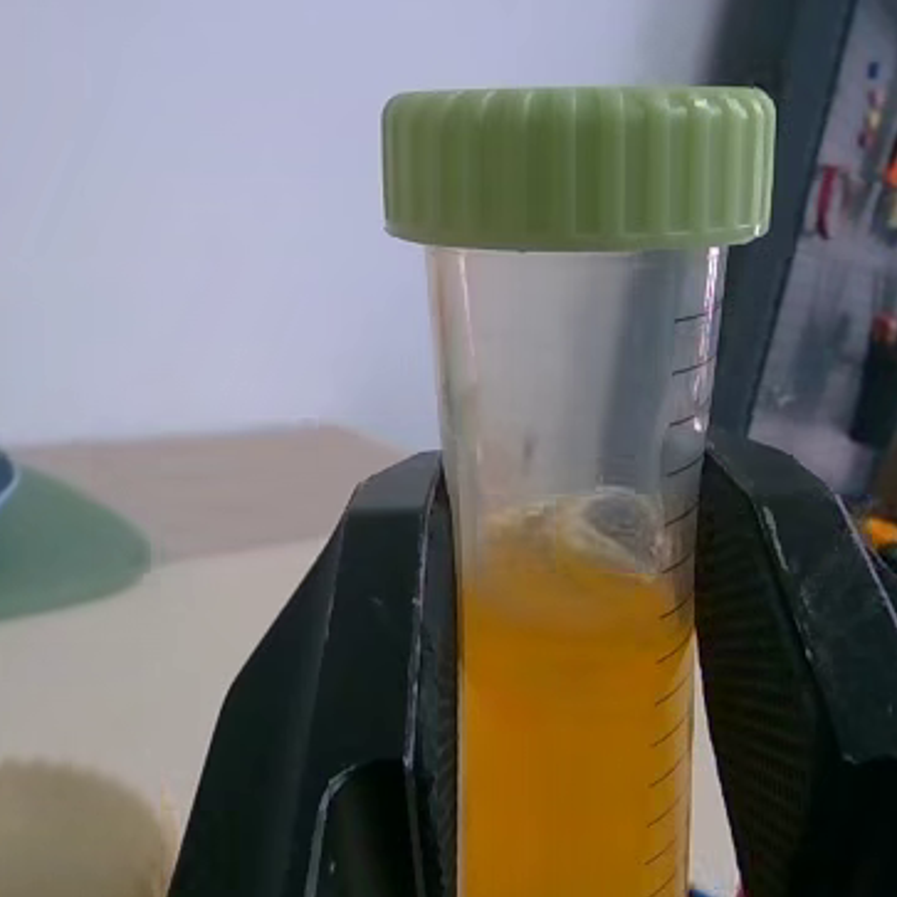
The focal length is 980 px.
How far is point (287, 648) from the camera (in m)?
0.067
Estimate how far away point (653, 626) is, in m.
0.087
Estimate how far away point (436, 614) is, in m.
0.074
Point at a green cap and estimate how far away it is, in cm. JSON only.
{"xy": [512, 166], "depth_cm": 7.3}
